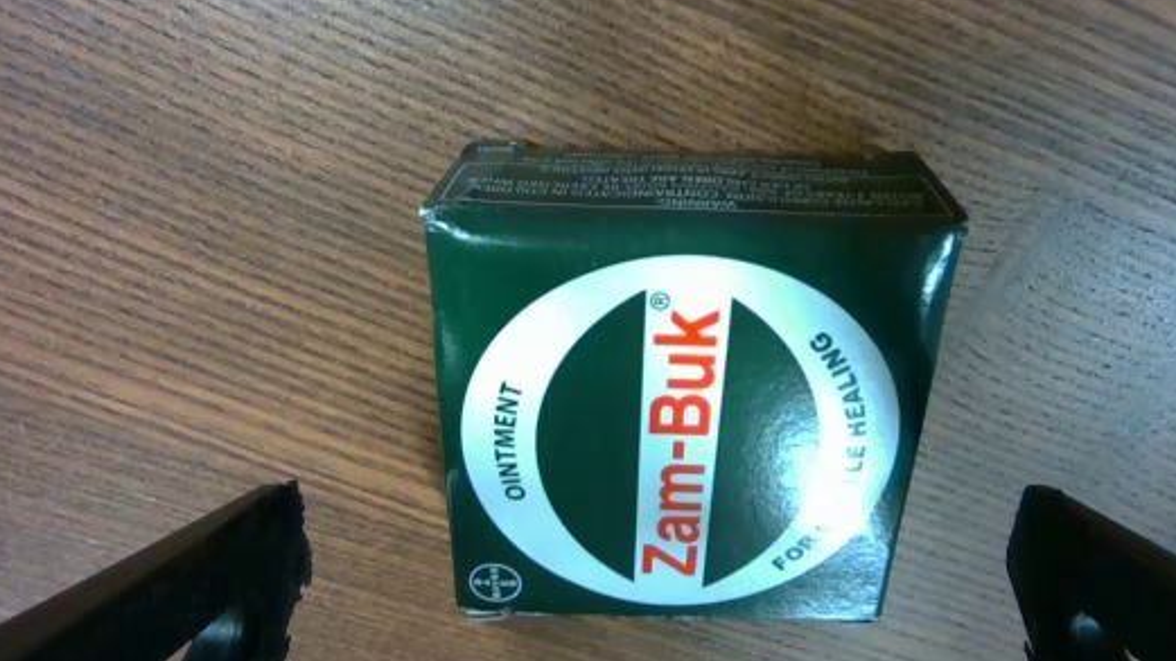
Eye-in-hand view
For a two-finger grasp, how wide is the green box seen at (x=689, y=298)?
=> 6.1 cm
What's the depth to the green box seen at (x=689, y=298)?
=> 8.7 cm
